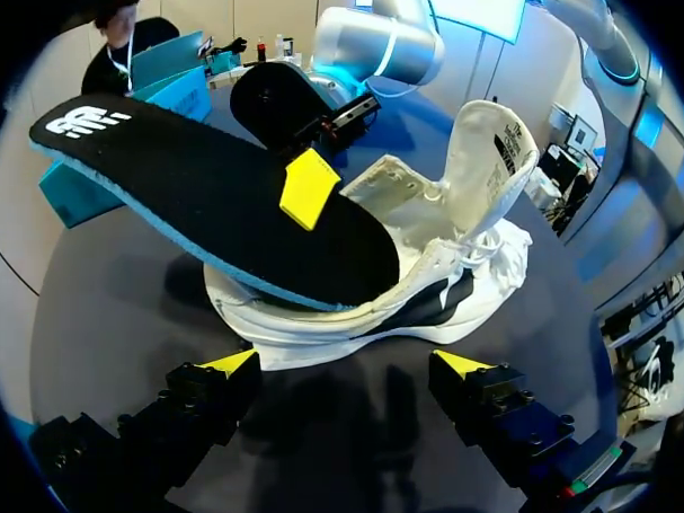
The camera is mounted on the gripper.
distance camera to point x=178, y=324: 18.0 centimetres
point x=219, y=302 to point x=390, y=448 straight line: 16.1 centimetres
farther of point x=302, y=200 and point x=401, y=227: point x=401, y=227
line length point x=467, y=325 to point x=401, y=227: 9.9 centimetres
straight-line distance point x=331, y=144 to point x=178, y=324: 21.0 centimetres
point x=467, y=325 depth value: 17.4 centimetres
point x=390, y=448 depth (from camera): 13.6 centimetres
